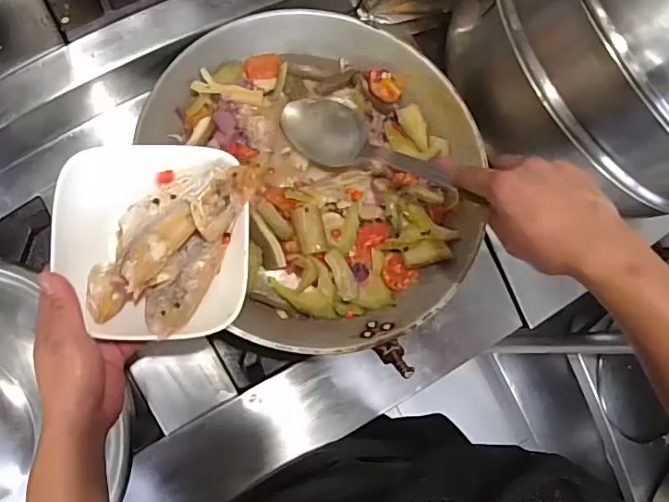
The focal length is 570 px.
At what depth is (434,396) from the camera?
1.415m

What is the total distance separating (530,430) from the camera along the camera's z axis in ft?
4.293

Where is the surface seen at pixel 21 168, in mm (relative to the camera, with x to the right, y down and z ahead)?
(-357, -109, 583)

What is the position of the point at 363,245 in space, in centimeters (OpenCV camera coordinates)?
(2.9, -0.6, 58.4)

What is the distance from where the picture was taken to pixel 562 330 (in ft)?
4.099

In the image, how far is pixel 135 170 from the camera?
439 mm

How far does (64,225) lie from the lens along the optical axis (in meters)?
0.398

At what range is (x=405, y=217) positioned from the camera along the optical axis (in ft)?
1.959

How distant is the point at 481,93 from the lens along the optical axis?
0.631 m

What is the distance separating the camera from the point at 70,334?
0.359 metres

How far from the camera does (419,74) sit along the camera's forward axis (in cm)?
61.9

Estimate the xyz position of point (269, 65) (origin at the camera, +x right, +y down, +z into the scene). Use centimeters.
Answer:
(-6.8, -20.8, 60.7)

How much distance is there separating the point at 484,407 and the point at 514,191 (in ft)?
3.764
